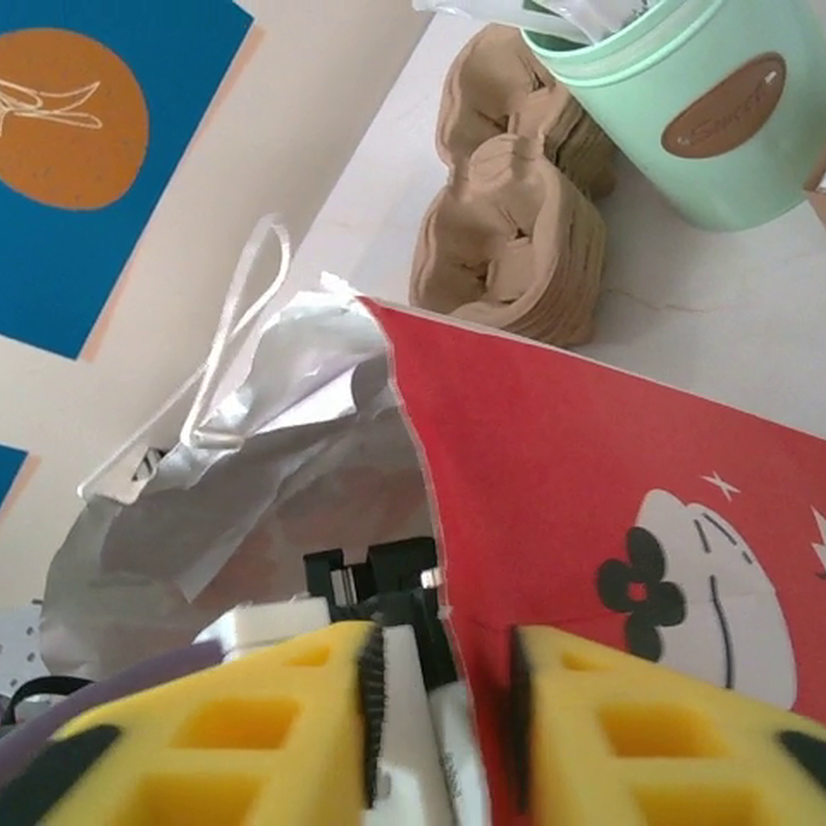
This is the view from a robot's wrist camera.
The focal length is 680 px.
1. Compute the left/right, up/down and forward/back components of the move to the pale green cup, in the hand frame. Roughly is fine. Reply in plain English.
12 cm right, 7 cm up and 26 cm forward in the hand's frame.
